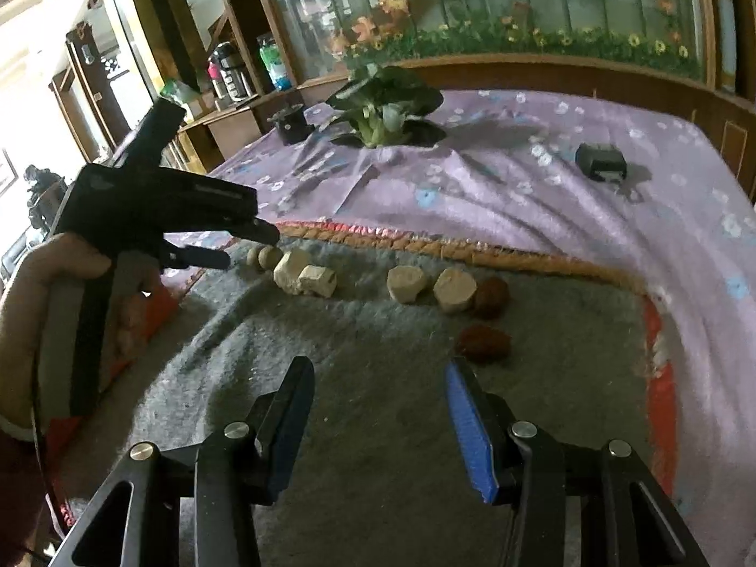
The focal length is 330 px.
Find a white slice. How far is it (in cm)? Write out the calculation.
Pixel: (456, 286)
Opposite edges: (444, 311), (463, 271)
Apparent span = √((463 - 444)² + (311 - 271)²) = 44 px
True span ≈ 2.8 cm
Depth = focal length · true span / apparent span = 330 · 2.8 / 44 = 21.0 cm
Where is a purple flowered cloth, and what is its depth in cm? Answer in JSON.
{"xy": [504, 181], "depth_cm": 30.5}
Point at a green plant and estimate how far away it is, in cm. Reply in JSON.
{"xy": [384, 103], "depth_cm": 37.4}
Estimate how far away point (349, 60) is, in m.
1.227
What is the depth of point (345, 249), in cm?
27.3
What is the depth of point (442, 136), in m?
0.409
